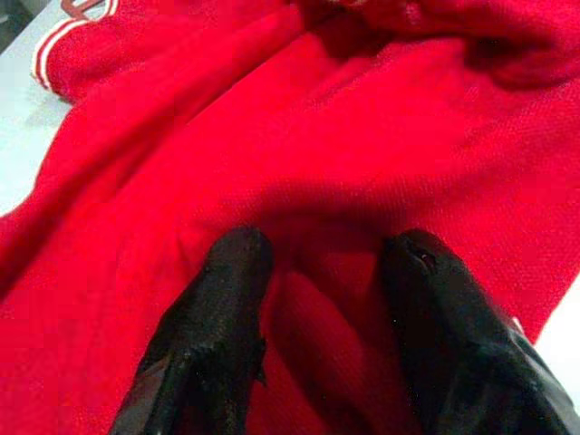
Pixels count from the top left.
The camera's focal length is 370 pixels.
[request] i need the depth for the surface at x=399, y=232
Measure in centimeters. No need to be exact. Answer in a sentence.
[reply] The range from the camera to the surface at x=399, y=232 is 9 centimeters.
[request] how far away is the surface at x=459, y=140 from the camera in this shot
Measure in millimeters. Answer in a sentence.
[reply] The surface at x=459, y=140 appears at a camera distance of 101 millimeters.
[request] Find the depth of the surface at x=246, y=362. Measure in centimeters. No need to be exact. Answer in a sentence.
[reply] Looking through the camera, the surface at x=246, y=362 is about 7 centimeters away.
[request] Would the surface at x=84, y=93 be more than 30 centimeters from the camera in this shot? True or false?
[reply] false
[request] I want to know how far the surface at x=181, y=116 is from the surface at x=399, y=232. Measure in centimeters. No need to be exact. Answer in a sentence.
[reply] The distance of the surface at x=181, y=116 from the surface at x=399, y=232 is about 10 centimeters.
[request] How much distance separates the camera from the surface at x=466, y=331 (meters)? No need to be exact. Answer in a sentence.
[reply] In camera coordinates, the surface at x=466, y=331 has a depth of 0.06 meters.
